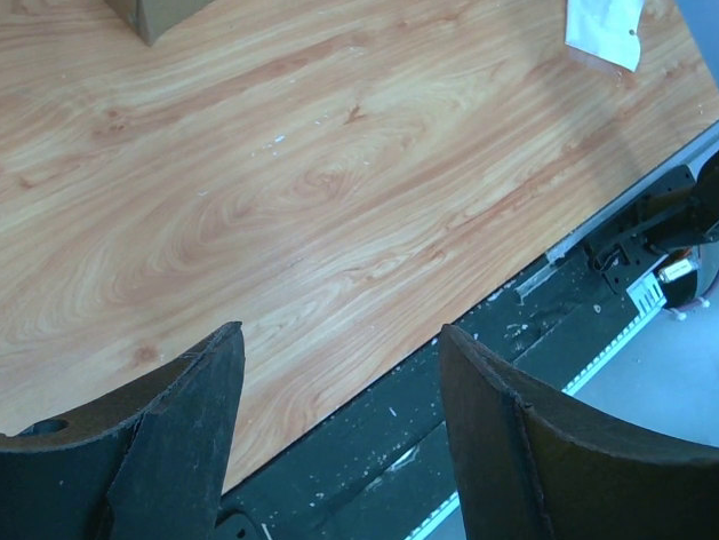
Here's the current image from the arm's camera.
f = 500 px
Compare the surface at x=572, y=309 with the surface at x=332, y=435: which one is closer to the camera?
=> The surface at x=332, y=435
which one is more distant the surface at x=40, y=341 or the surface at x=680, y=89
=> The surface at x=680, y=89
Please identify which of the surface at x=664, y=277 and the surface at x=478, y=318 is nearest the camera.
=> The surface at x=478, y=318
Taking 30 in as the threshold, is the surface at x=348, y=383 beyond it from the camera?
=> No
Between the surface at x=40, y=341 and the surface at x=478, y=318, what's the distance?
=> Approx. 13.7 in
